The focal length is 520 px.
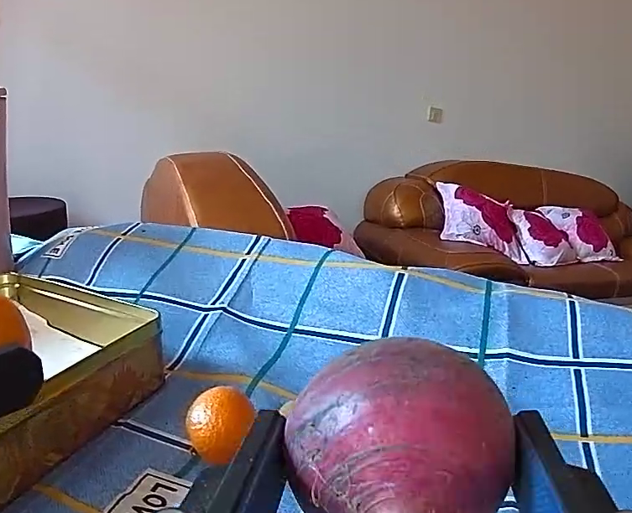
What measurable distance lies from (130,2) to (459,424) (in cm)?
269.6

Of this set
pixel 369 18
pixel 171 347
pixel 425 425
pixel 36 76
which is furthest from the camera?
pixel 369 18

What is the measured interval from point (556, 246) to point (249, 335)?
245.1cm

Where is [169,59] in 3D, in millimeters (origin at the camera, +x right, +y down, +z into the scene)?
(-761, -988, 2392)

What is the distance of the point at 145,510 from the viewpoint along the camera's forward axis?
22.8cm

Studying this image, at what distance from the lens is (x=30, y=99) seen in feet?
7.23

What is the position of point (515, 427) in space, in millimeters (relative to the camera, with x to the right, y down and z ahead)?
(43, 37, 102)

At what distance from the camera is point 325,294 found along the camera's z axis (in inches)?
17.59

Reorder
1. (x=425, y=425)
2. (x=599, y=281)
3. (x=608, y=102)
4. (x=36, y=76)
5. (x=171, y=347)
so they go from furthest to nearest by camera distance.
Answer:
(x=608, y=102) > (x=599, y=281) > (x=36, y=76) > (x=171, y=347) > (x=425, y=425)

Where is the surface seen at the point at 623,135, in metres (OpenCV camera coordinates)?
(2.371, -1.002, 3.457)

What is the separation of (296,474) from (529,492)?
0.05 m

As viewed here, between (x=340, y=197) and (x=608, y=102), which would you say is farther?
(x=608, y=102)

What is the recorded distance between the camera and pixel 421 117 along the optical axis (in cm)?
290.4

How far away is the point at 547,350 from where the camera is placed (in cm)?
37.2

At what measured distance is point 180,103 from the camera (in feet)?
8.12

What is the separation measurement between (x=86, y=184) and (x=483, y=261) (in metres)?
1.97

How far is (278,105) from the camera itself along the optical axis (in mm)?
2637

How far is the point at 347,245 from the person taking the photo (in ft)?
7.22

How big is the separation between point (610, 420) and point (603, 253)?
2.77 metres

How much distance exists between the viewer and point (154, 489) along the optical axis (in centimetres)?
24.5

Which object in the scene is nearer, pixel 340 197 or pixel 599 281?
pixel 599 281

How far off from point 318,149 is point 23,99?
1.61 m

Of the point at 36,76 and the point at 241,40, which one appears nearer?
the point at 36,76
